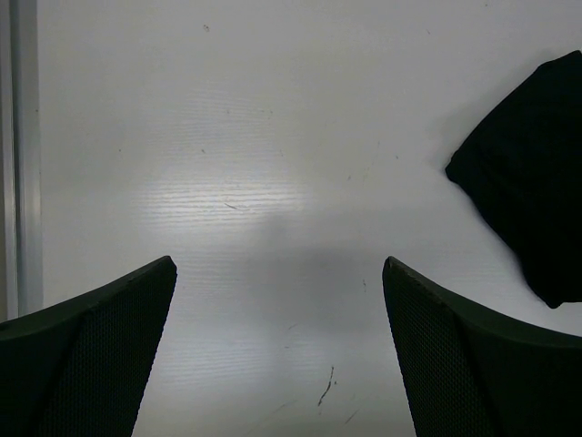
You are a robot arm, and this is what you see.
the point at (192,200) depth (from camera) (cm):
33
Euclidean distance the point at (20,303) to the point at (365,311) (cm):
32
the point at (320,332) / the point at (260,266) distance (cm):
9
the point at (320,332) camera distance (cm):
34
